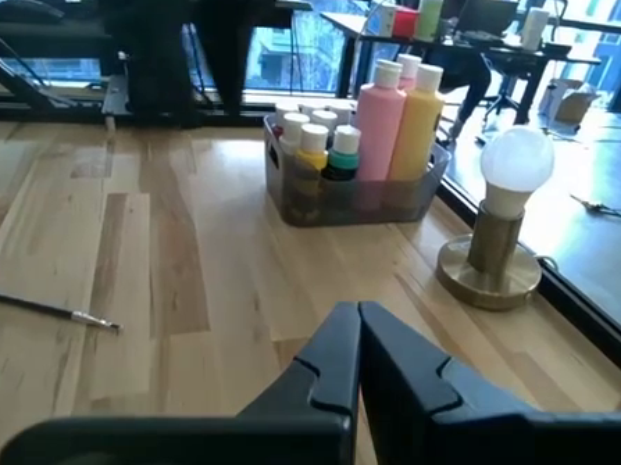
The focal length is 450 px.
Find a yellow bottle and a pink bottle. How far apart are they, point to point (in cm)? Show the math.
Yellow bottle: at (425, 102), depth ≈ 47.6 cm
Pink bottle: at (382, 99), depth ≈ 46.6 cm
Offset in the image plane ≈ 4.7 cm
Depth offset = 47.6 − 46.6 = 1.0 cm
Straight-line distance = √(offset in the image plane² + depth offset²) = √(4.7² + 1.0²) = 4.8 cm
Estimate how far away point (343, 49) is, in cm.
247.7
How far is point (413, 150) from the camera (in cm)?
50.3
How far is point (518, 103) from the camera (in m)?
3.483
